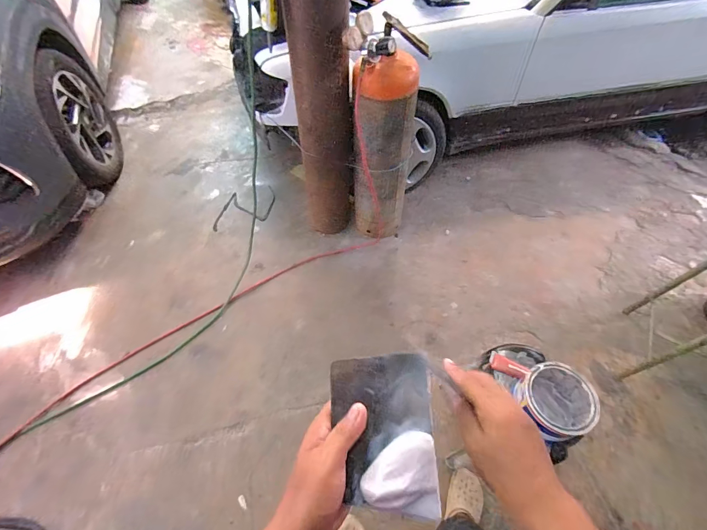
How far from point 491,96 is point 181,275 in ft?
6.22

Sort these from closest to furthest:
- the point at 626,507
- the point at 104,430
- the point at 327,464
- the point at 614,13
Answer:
the point at 327,464, the point at 626,507, the point at 104,430, the point at 614,13

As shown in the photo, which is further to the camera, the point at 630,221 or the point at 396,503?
the point at 630,221

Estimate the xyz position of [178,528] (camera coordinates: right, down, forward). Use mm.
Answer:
(-631, 947, 1278)

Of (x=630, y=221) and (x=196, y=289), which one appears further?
(x=630, y=221)

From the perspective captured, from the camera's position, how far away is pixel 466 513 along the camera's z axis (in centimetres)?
114.8

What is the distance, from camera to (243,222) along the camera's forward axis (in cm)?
200.4

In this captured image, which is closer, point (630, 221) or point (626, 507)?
point (626, 507)

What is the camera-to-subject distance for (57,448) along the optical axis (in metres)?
1.37

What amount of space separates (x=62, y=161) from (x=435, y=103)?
1.84 meters

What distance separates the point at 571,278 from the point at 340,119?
1252 mm

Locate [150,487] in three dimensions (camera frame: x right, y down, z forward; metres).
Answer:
(-0.759, 0.831, 1.328)

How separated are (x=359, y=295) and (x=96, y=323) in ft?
4.13

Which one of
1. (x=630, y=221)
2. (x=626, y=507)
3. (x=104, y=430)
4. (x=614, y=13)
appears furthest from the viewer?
(x=630, y=221)

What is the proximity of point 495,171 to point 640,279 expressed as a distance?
93.0 centimetres

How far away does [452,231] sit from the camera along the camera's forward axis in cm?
185.2

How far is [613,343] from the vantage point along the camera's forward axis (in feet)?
4.87

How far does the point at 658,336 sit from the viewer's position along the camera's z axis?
1374 mm

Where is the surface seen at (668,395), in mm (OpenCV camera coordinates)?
(1240, 510, 1378)

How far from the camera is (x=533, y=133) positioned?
78.34 inches

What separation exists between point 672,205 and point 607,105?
30.25 inches

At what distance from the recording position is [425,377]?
335 mm

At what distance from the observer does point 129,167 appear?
7.497 ft
